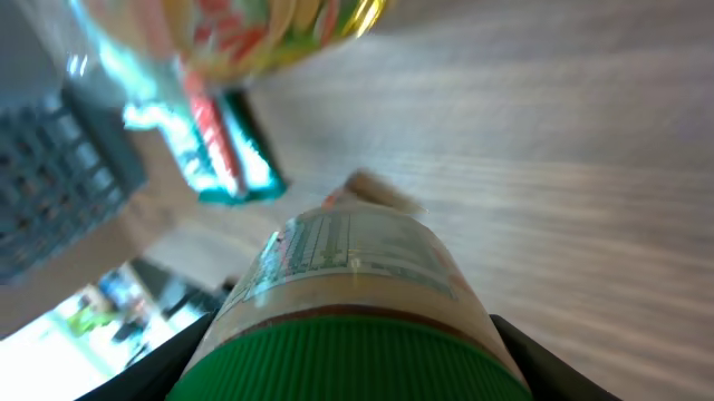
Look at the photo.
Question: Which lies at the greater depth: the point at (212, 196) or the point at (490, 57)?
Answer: The point at (212, 196)

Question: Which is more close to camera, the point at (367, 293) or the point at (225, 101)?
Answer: The point at (367, 293)

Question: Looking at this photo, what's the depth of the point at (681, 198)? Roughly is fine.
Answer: 14 cm

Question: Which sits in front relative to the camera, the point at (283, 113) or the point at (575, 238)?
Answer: The point at (575, 238)

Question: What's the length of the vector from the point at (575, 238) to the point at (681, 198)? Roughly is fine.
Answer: 5 cm

